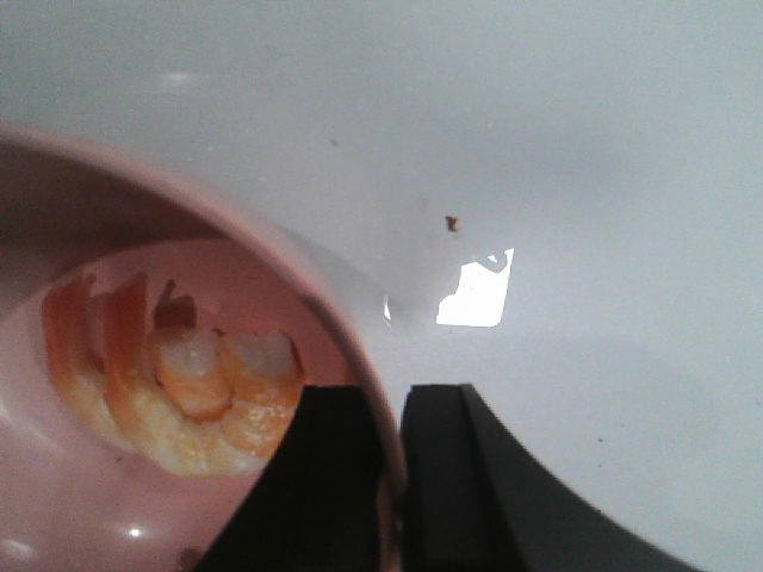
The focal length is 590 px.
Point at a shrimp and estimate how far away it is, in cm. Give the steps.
Position in the image: (75, 368)
Opposite edges: (61, 285), (95, 431)
Size in the image = sqrt((95 - 61)**2 + (431 - 285)**2) = 150 px
True size ~ 3.9 cm
Distance from the camera = focal length * true size / size in the image = 590 * 3.9 / 150 = 15.3 cm
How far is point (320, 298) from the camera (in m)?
0.153
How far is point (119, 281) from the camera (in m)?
0.148
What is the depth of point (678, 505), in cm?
18.4
